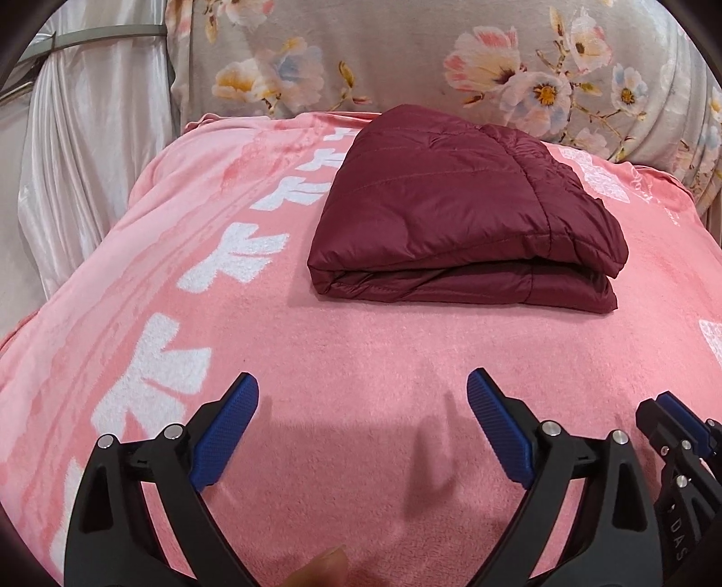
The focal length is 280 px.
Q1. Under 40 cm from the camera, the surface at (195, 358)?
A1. yes

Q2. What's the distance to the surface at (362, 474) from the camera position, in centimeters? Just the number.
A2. 11.2

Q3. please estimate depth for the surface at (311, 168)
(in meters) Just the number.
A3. 0.451

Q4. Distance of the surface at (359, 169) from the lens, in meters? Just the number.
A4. 0.213

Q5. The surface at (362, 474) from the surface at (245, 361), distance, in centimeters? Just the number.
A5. 10.1

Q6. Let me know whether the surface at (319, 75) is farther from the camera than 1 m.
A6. no

